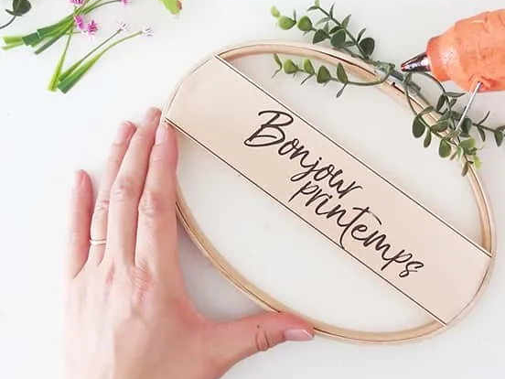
<question>What is the Euclidean distance between the eucalyptus sprig at (365, 49) and the embroidery hoop at (266, 297) (centimeters)?</question>
<answer>13.9 cm</answer>
<question>For the log: distance between pixel (68, 266) and the wooden sign board at (328, 188) (centimeters)?</question>
<answer>14.4 cm</answer>
<question>Estimate the true distance between pixel (383, 243) and pixel (276, 38). In centimeters, please.</question>
<answer>12.1 cm</answer>
<question>How far does the camera sit from the eucalyptus sprig at (365, 49) (centimeters)?</question>
<answer>56.2 cm</answer>
